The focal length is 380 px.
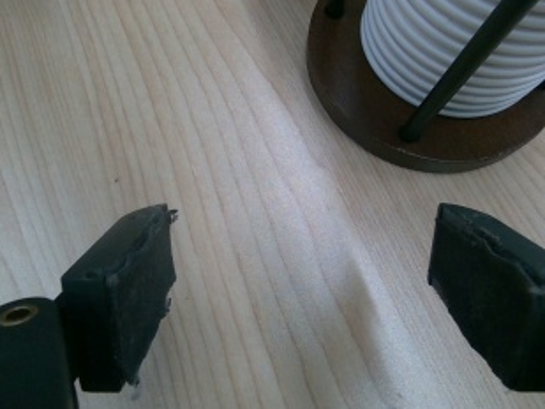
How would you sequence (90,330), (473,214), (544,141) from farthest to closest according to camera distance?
1. (544,141)
2. (473,214)
3. (90,330)

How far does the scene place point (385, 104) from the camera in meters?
0.151

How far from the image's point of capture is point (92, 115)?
157 millimetres

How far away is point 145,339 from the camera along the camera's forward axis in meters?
0.080

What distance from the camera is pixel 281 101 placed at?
16.3 cm

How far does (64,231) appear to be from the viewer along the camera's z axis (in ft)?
0.465

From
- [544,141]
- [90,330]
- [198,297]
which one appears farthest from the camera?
[544,141]

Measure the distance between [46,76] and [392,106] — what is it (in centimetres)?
14.5

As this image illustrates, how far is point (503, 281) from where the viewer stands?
2.86 inches

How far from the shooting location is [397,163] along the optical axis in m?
0.152

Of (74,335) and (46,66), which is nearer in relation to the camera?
(74,335)

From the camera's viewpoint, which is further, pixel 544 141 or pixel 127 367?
pixel 544 141

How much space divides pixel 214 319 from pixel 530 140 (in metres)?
0.140

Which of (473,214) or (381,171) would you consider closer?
(473,214)

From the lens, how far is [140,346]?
7.7cm

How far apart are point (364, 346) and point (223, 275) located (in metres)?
0.055

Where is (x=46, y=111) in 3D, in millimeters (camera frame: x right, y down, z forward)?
(-93, -38, 157)

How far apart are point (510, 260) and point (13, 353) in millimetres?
85

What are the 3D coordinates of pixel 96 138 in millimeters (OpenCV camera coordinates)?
(-71, -27, 154)

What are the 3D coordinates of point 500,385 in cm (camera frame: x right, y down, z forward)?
(7.8, 6.2, 13.0)

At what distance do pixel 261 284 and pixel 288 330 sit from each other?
0.060 ft

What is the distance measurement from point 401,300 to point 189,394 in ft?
0.263

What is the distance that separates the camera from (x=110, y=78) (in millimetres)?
163
